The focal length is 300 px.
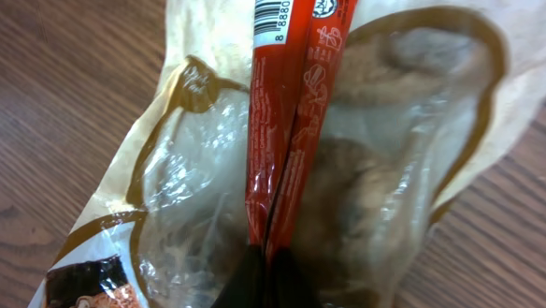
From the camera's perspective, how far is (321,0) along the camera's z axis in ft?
0.293

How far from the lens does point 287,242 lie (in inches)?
3.48

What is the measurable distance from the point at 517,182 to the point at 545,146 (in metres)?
0.015

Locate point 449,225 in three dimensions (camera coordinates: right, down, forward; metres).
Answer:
(0.067, 0.027, 0.114)

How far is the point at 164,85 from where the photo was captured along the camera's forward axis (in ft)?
0.399

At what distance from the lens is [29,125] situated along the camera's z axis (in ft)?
0.504

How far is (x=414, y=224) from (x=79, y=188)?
0.503ft

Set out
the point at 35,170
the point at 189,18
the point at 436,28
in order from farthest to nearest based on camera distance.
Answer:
the point at 35,170, the point at 189,18, the point at 436,28

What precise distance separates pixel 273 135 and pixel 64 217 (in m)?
0.129

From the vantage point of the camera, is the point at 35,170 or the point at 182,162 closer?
the point at 182,162

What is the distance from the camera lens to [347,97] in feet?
0.357

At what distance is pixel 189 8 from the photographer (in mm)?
129

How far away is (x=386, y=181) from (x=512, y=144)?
4.7 centimetres

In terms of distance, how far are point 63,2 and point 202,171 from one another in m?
0.113

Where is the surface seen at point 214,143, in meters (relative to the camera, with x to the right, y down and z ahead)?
(-0.022, -0.004, 0.115)

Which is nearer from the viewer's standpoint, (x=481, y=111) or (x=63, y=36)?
(x=481, y=111)

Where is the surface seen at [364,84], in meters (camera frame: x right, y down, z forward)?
(0.033, -0.025, 0.108)

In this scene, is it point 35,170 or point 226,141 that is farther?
point 35,170

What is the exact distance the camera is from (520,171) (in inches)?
4.25

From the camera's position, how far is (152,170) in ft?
0.388

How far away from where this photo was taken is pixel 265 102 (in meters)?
0.092

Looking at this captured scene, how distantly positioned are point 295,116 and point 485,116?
2.65 inches

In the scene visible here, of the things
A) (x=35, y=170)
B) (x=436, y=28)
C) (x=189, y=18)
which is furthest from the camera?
(x=35, y=170)
